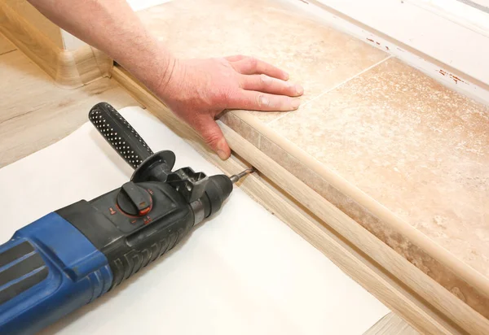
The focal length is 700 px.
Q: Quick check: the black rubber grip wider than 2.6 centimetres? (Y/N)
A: Y
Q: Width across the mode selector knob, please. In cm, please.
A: 4.3 centimetres
